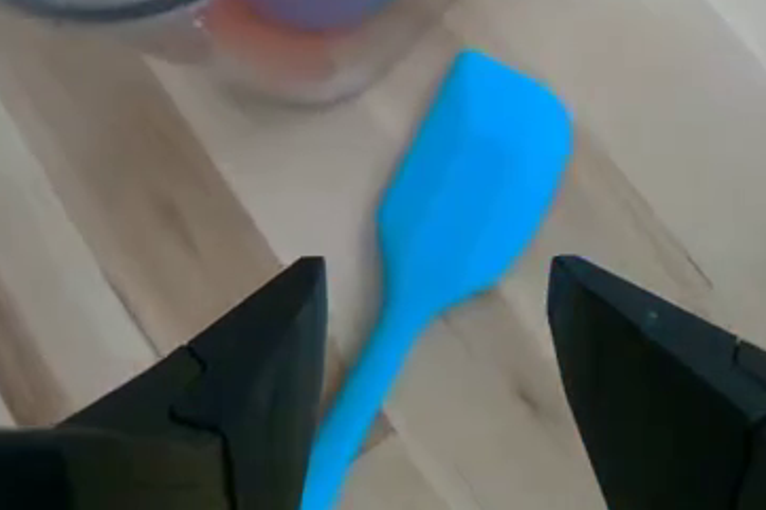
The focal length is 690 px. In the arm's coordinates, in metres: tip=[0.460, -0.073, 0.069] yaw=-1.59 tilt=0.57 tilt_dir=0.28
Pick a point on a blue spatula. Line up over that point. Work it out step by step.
Blue spatula: at (470, 191)
Spot straight below the gripper: (472, 283)
Offset right in the image ≈ 0.000 m
Offset up in the image ≈ 0.023 m
Image right, in the arm's axes = (cos(yaw), sin(yaw)) = (cos(-1.59), sin(-1.59)) = (-0.019, -1.000)
Image up, in the arm's axes = (-sin(yaw), cos(yaw)) = (1.000, -0.019)
Move = offset right × image right + offset up × image up = 0.000 × (-0.019, -1.000) + 0.023 × (1.000, -0.019) = (0.023, 0.000) m
New position = tip + move = (0.460, -0.073) + (0.023, 0.000) = (0.483, -0.073) m
Length of the move = √(0.023² + 0.000²) = 0.023 m
Lined up already (within 0.02 m)? 0.023 ≥ 0.02, so no
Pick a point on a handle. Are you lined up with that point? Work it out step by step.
Handle: at (367, 384)
Spot straight below the gripper: (472, 283)
Offset right in the image ≈ -0.028 m
Offset up in the image ≈ -0.026 m
Image right, in the arm's axes = (cos(yaw), sin(yaw)) = (cos(-1.59), sin(-1.59)) = (-0.019, -1.000)
Image up, in the arm's axes = (-sin(yaw), cos(yaw)) = (1.000, -0.019)
Move = offset right × image right + offset up × image up = -0.028 × (-0.019, -1.000) + (-0.026) × (1.000, -0.019) = (-0.025, 0.028) m
New position = tip + move = (0.460, -0.073) + (-0.025, 0.028) = (0.435, -0.045) m
Length of the move = √((-0.025)² + 0.028²) = 0.038 m
Lined up (within 0.02 m)? 0.038 ≥ 0.02, so no
